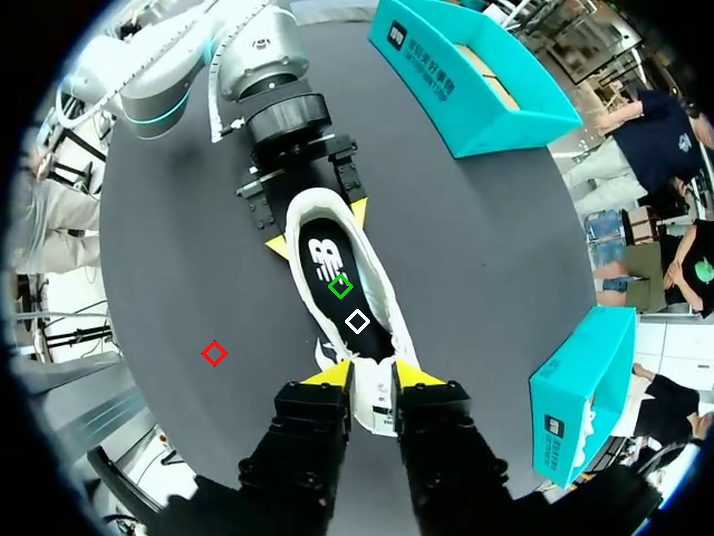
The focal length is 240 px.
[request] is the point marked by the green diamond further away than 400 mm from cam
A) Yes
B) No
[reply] B)
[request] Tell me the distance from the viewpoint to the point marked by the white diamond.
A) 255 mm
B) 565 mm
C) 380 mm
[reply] A)
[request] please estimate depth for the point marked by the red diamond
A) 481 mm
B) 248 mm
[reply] B)
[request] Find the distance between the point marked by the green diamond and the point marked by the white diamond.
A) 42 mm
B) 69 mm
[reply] A)
